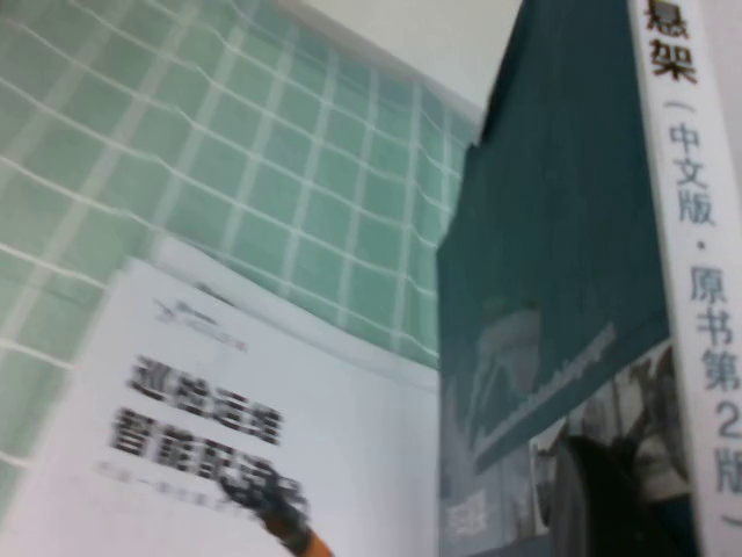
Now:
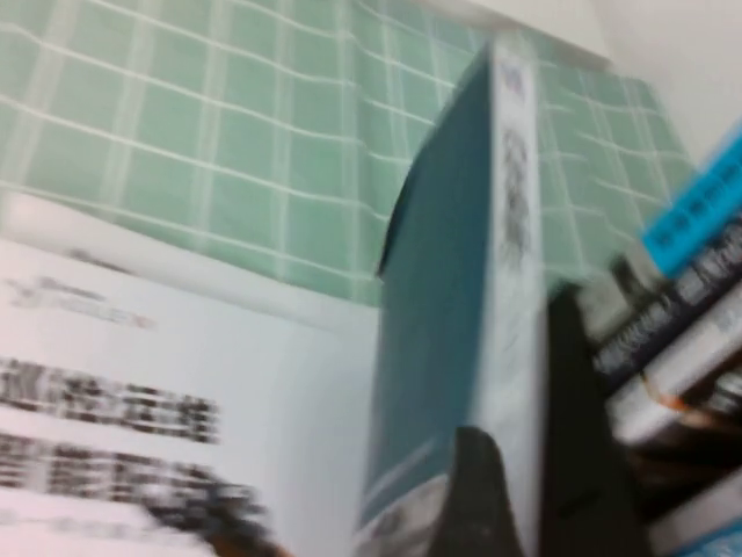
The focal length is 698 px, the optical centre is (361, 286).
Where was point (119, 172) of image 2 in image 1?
[235, 228]
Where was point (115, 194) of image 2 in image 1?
[228, 244]
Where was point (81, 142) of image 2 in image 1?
[211, 201]
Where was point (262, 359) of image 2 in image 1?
[319, 388]
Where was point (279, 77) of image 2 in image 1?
[359, 170]
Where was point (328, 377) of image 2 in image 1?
[366, 412]
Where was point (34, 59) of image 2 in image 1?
[184, 133]
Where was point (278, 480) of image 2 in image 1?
[320, 483]
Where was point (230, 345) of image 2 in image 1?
[297, 373]
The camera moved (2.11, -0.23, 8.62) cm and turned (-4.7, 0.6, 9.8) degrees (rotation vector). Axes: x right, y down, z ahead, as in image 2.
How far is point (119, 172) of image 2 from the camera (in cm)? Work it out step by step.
Match in image 1: (235, 228)
Lens distortion: small
With the camera's turn undone = (235, 228) rotated by (4.7, -0.6, -9.8) degrees = (213, 193)
Shift in x = 213 - 119 = 94 px
Pixels from centre = 213 - 361 = -148 px
Depth = (focal length * move right - pixels from centre * move ahead) / shift = (698 * 2.11 - (-148) * 8.62) / 94 = (1472.78 - (-1275.76)) / 94 = 2748.54 / 94 = 29.2 cm
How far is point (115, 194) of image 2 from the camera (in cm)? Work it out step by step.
Match in image 1: (228, 244)
Lens distortion: small
With the camera's turn undone = (228, 244) rotated by (4.7, -0.6, -9.8) degrees = (209, 210)
Shift in x = 209 - 115 = 94 px
Pixels from centre = 209 - 361 = -152 px
Depth = (focal length * move right - pixels from centre * move ahead) / shift = (698 * 2.11 - (-152) * 8.62) / 94 = (1472.78 - (-1310.24)) / 94 = 2783.02 / 94 = 29.6 cm
